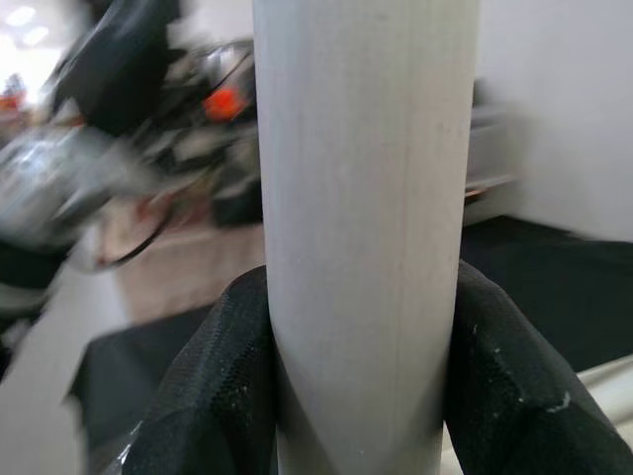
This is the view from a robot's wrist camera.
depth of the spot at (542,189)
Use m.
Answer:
Close to 0.822 meters.
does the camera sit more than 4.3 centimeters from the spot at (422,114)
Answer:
Yes.
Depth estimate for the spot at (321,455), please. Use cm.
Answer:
I'd estimate 6.8 centimeters.
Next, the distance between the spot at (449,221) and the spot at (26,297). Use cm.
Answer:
Roughly 29.3 centimeters.
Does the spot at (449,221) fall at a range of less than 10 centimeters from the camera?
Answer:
Yes.
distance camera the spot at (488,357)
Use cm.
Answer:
Around 6.1 centimeters.
